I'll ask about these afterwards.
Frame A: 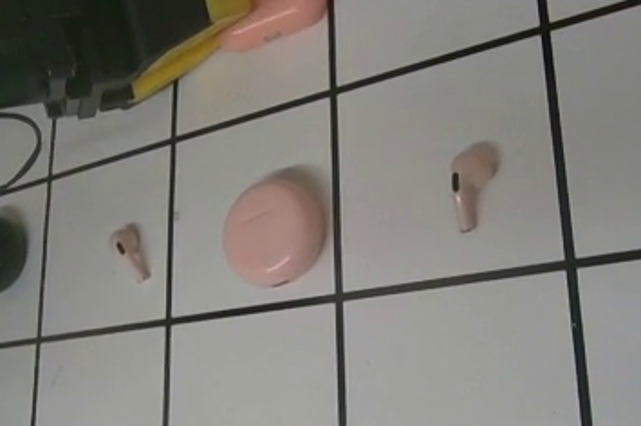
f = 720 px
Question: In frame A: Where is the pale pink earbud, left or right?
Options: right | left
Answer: right

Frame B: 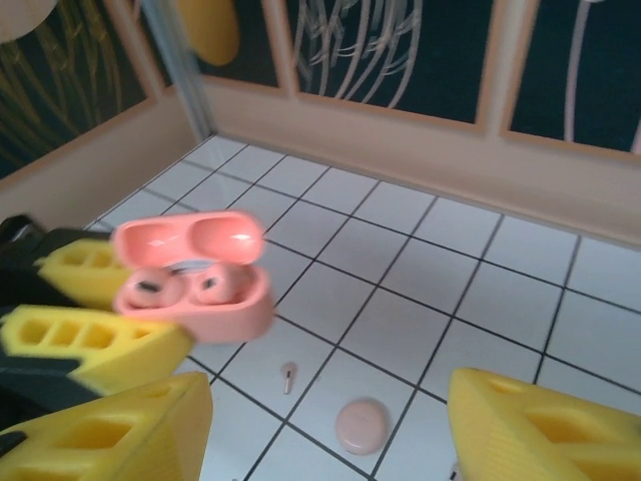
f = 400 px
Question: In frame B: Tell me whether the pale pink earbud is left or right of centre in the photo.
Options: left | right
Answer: left

